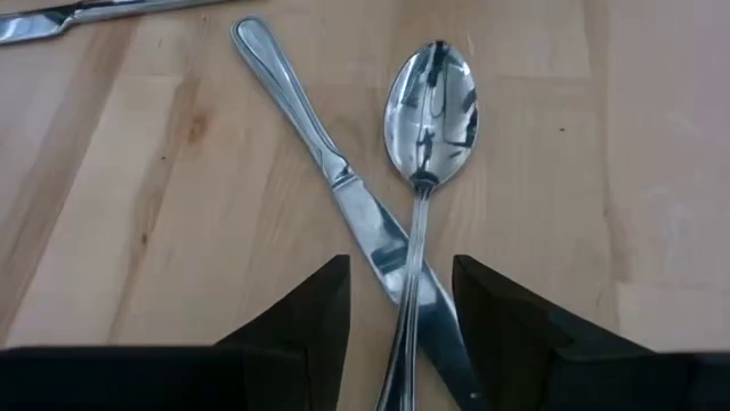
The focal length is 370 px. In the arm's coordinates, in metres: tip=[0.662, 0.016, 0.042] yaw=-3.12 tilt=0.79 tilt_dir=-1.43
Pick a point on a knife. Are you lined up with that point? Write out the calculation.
Knife: at (381, 238)
Spot straight below the gripper: (403, 290)
Offset right in the picture ≈ -0.008 m
Offset up in the picture ≈ 0.020 m
Picture right, in the arm's axes = (cos(yaw), sin(yaw)) = (cos(-3.12), sin(-3.12)) = (-1.000, -0.022)
Picture up, in the arm's axes = (-sin(yaw), cos(yaw)) = (0.022, -1.000)
Move = offset right * picture right + offset up * picture up = -0.008 * (-1.000, -0.022) + 0.020 * (0.022, -1.000) = (0.008, -0.020) m
Target = tip + move = (0.662, 0.016) + (0.008, -0.020) = (0.670, -0.004) m
Length of the move = sqrt(0.008^2 + (-0.020)^2) = 0.022 m
Lined up (within 0.02 m)? 0.022 >= 0.02, so no
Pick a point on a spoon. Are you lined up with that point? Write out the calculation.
Spoon: at (431, 110)
Spot straight below the gripper: (403, 290)
Offset right in the picture ≈ 0.016 m
Offset up in the picture ≈ 0.073 m
Picture right, in the arm's axes = (cos(yaw), sin(yaw)) = (cos(-3.12), sin(-3.12)) = (-1.000, -0.022)
Picture up, in the arm's axes = (-sin(yaw), cos(yaw)) = (0.022, -1.000)
Move = offset right * picture right + offset up * picture up = 0.016 * (-1.000, -0.022) + 0.073 * (0.022, -1.000) = (-0.014, -0.073) m
Target = tip + move = (0.662, 0.016) + (-0.014, -0.073) = (0.648, -0.057) m
Length of the move = sqrt((-0.014)^2 + (-0.073)^2) = 0.074 m
Lined up (within 0.02 m)? 0.074 >= 0.02, so no
